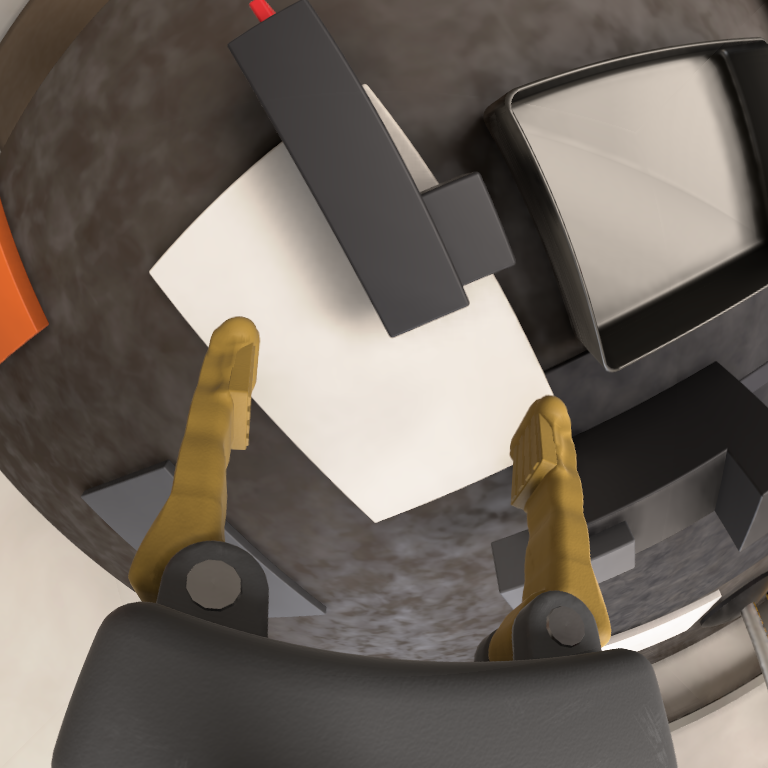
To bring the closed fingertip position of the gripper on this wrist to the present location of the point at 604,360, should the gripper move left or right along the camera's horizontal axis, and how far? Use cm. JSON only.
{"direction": "right", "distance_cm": 13.5}

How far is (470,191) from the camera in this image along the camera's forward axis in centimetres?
15.4

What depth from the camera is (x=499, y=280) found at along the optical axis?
0.787ft

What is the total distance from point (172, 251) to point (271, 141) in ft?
0.337

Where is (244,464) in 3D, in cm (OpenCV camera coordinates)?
(-13.6, 7.8, 34.0)

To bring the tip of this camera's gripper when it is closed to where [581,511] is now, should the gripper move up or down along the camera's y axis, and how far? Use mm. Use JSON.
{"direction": "down", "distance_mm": 34}

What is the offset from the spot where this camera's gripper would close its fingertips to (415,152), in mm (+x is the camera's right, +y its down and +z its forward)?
(14, -137, 53)

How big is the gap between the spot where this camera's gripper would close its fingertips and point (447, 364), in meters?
0.129

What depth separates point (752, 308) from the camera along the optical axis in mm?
220

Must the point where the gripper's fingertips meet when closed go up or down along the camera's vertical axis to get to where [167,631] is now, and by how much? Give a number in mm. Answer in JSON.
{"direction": "down", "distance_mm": 27}

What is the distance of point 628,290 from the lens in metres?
0.231

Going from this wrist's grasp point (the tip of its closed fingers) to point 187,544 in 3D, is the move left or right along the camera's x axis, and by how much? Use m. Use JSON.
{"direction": "left", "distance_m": 0.039}

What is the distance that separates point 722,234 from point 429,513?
38.2cm

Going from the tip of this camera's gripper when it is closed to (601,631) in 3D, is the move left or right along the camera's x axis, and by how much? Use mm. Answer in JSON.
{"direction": "right", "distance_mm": 42}

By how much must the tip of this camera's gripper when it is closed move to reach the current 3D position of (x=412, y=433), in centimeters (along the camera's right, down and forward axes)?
(1.8, 3.7, 15.3)

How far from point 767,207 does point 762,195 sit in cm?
1.2

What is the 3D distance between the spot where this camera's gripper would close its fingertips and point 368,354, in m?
0.124

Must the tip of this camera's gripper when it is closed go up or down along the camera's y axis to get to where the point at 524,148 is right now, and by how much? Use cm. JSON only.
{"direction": "up", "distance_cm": 11.9}

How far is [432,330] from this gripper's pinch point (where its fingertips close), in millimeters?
119

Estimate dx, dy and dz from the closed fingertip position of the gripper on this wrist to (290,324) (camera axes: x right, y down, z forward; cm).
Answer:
(-6.8, -4.2, 11.3)
